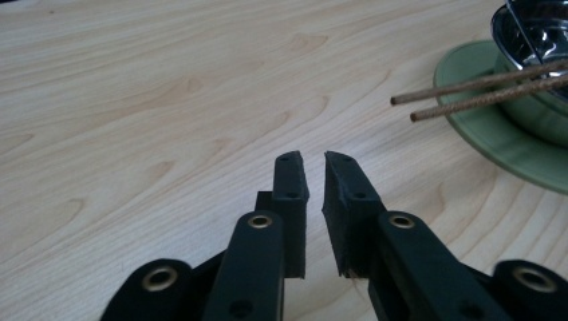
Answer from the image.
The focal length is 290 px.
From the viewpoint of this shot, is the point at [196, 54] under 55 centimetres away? Yes.
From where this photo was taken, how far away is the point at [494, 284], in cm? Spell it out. Six centimetres.
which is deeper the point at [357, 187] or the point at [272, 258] The point at [357, 187].
